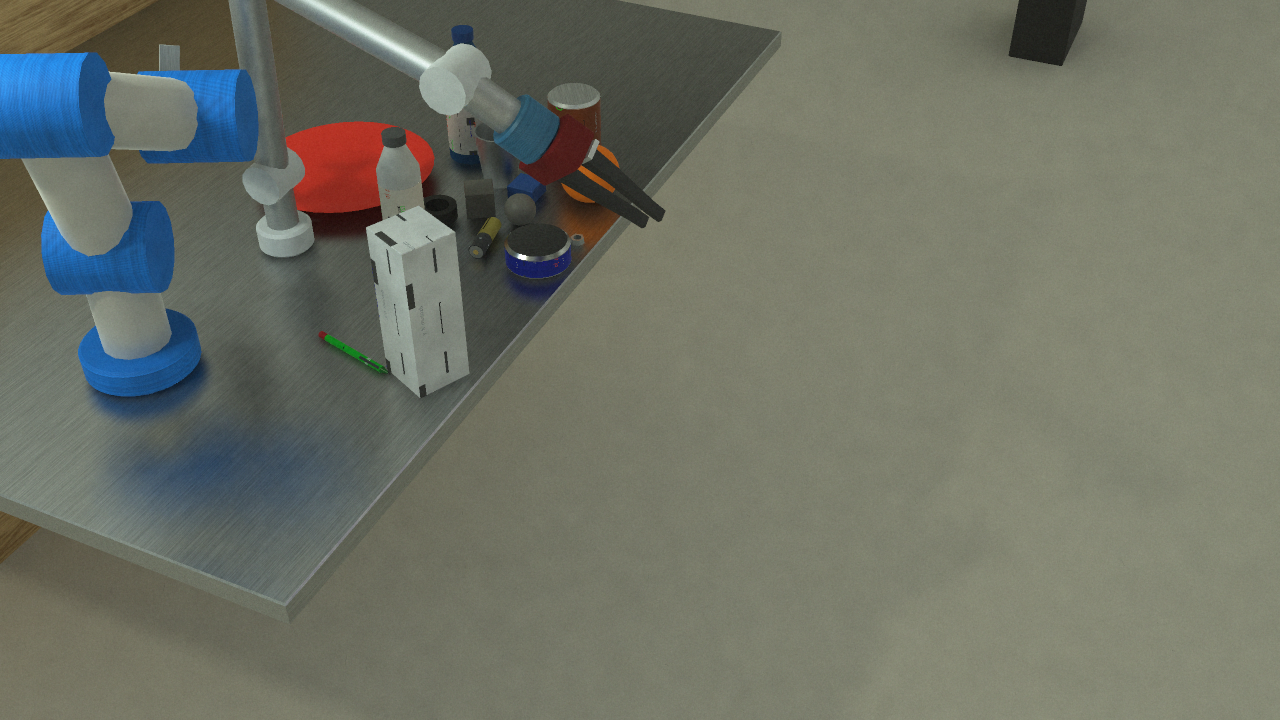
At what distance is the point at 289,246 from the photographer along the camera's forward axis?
1720 mm

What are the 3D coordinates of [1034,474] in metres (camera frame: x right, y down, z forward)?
(0.756, 0.219, 2.556)

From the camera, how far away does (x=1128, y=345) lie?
287.1cm

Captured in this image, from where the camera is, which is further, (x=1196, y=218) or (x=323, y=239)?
(x=1196, y=218)

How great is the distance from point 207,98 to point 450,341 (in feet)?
1.196

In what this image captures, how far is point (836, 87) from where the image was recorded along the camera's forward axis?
3803 mm

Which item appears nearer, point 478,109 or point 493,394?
point 478,109

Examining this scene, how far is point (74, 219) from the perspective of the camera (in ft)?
4.481

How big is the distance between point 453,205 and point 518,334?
28.1 centimetres

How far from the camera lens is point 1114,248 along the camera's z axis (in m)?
3.163

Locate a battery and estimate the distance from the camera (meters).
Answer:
(485, 237), 1.736 meters

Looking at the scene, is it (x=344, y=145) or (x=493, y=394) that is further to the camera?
(x=493, y=394)

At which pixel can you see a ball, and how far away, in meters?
(520, 209), 1.765 meters

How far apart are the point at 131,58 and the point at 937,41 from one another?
258.3cm

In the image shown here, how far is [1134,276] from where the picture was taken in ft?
10.082

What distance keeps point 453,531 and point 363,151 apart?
2.601ft

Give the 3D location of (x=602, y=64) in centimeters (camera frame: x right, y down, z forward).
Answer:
(-6.1, -48.1, 217.0)

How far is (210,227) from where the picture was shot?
1.789 meters

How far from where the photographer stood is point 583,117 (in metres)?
1.841
